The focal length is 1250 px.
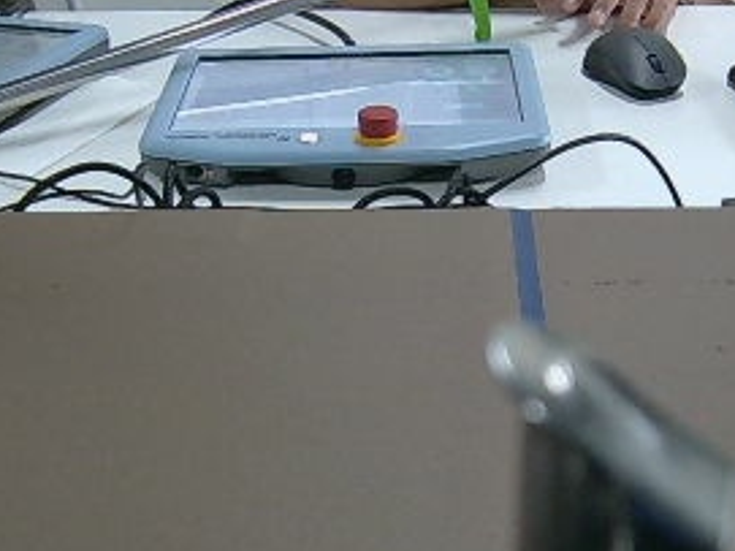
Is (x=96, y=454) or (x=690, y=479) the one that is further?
(x=96, y=454)

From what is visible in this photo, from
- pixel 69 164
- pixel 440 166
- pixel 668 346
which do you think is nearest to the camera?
pixel 668 346

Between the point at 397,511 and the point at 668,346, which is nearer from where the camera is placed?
the point at 397,511

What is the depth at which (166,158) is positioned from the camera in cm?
90.8

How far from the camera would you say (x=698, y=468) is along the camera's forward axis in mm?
175

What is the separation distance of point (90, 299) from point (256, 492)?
165mm

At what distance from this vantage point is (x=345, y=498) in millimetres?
432

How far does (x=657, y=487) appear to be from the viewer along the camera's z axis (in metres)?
0.170

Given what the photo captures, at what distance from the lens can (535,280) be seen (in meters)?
0.568

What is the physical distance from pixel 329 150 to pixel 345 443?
1.494 feet

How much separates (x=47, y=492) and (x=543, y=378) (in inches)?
11.85

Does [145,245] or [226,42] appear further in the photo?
[226,42]

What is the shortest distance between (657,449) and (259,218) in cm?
47.1

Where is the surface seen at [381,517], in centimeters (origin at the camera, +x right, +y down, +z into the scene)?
(0.5, 8.2, 42.2)

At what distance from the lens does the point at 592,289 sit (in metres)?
0.559

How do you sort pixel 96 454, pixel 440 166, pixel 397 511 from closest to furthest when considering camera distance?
pixel 397 511 → pixel 96 454 → pixel 440 166

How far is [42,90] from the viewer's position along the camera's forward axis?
3.252ft

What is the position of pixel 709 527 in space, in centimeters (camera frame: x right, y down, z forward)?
(4.7, 3.5, 16.9)

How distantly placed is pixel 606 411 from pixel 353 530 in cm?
25.3

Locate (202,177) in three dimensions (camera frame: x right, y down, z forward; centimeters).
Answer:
(-11.8, -6.9, 91.0)

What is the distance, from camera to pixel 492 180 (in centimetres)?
89.9

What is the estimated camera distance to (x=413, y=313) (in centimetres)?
54.4
